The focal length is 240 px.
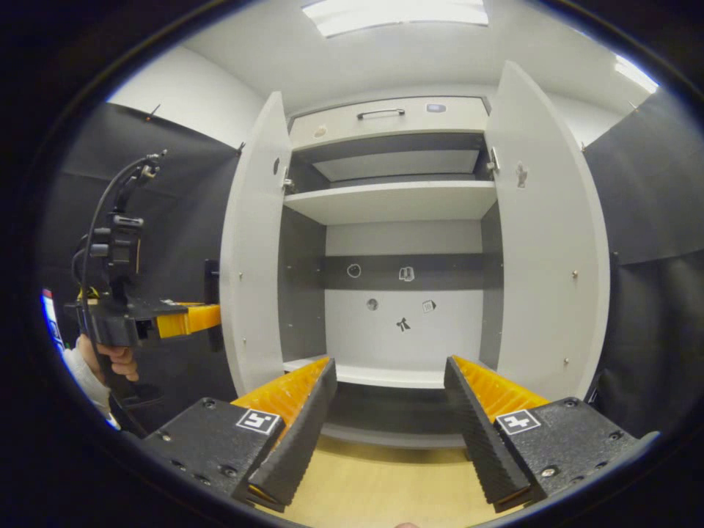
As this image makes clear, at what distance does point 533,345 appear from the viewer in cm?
21.7

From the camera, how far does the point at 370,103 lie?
487 millimetres

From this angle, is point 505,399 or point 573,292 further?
point 573,292

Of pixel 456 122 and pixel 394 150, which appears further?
pixel 394 150

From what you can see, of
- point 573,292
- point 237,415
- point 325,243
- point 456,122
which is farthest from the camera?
point 325,243

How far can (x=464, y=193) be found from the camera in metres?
0.427

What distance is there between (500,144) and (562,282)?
1.003 feet

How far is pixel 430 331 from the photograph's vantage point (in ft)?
2.225

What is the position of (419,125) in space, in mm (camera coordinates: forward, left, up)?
(431, -138, 358)

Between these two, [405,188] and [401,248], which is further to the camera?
[401,248]

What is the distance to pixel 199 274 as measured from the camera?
89.9cm

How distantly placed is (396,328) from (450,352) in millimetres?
199

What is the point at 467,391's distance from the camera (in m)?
0.090

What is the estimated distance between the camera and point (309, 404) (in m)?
0.093

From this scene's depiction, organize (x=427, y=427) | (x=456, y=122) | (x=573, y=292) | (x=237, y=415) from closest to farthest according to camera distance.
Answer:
1. (x=237, y=415)
2. (x=573, y=292)
3. (x=456, y=122)
4. (x=427, y=427)

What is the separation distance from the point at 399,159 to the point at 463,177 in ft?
0.754

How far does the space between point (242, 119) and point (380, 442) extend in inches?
70.45

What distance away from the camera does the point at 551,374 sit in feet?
0.510

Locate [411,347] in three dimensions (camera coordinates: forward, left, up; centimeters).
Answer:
(69.5, -18.3, -30.8)

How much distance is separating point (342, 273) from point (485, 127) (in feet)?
2.115

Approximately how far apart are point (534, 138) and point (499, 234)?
11.00 inches

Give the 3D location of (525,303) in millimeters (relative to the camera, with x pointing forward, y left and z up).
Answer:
(263, -243, -64)

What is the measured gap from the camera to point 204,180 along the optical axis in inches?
35.31
